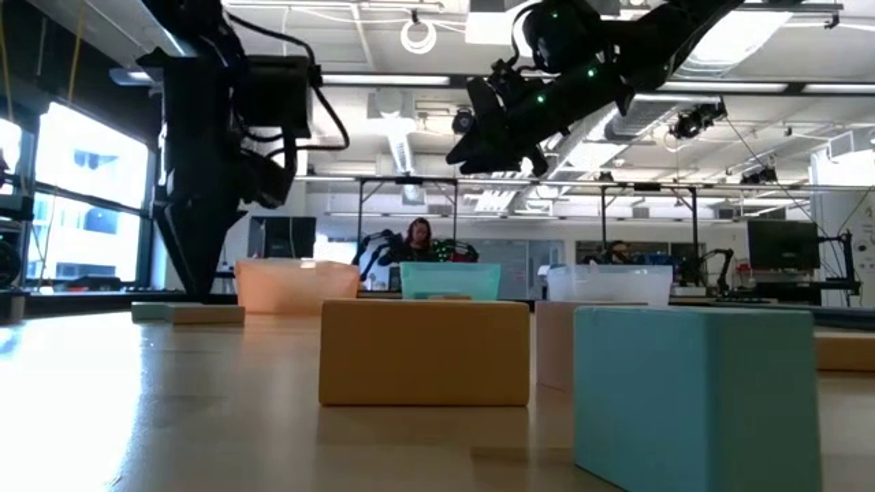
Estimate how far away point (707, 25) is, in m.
0.467
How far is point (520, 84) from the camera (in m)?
0.533
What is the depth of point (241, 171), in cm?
35.1
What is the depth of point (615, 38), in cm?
46.9
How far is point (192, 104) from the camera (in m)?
0.392
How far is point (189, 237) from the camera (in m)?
0.370
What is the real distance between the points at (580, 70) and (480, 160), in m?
0.162
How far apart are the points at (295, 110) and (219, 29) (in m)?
0.090
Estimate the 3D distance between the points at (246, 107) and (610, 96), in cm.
37.6
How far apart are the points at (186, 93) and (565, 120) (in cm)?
38.6
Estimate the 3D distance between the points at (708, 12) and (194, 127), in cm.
51.0
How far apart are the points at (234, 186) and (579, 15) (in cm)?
41.6
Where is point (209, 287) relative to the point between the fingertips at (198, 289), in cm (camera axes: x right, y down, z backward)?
2.1, -0.3, 2.2
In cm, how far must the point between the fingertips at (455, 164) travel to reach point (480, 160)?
3.3
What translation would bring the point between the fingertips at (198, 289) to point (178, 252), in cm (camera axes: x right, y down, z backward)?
-2.9, -3.4, -1.7
